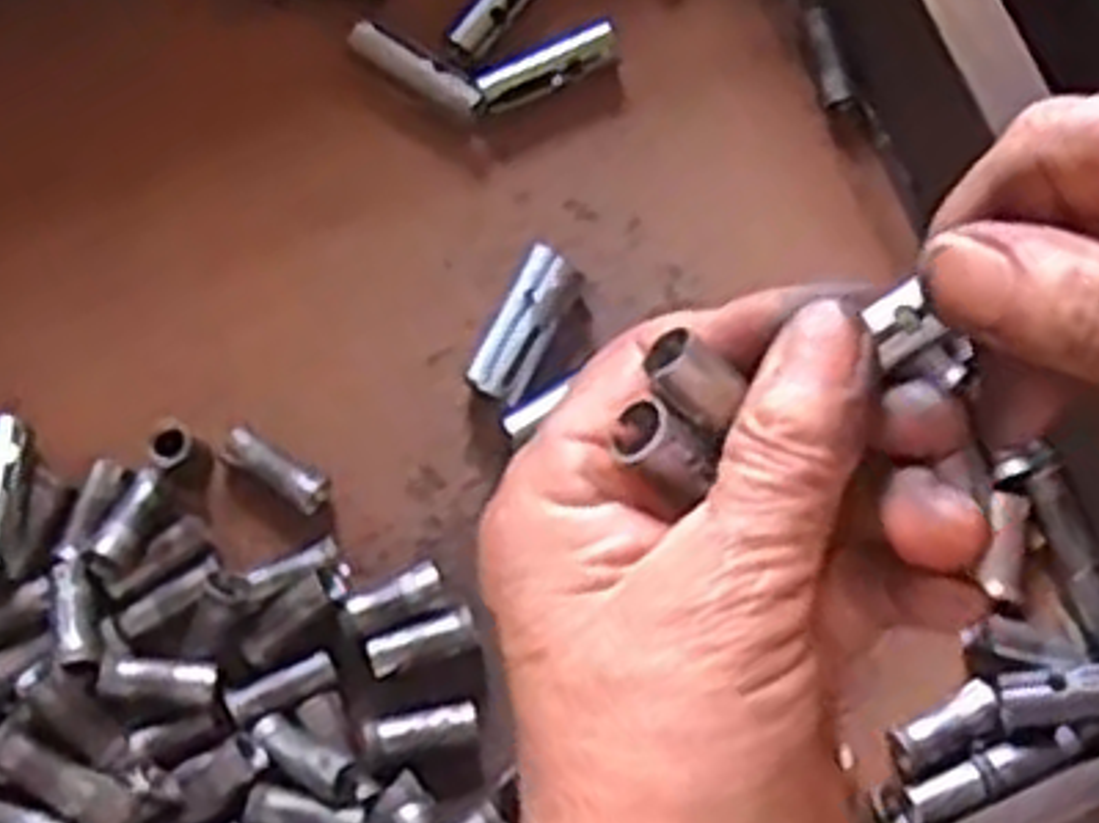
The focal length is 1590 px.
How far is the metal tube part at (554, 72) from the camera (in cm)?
39.6
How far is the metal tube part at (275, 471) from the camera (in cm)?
36.7
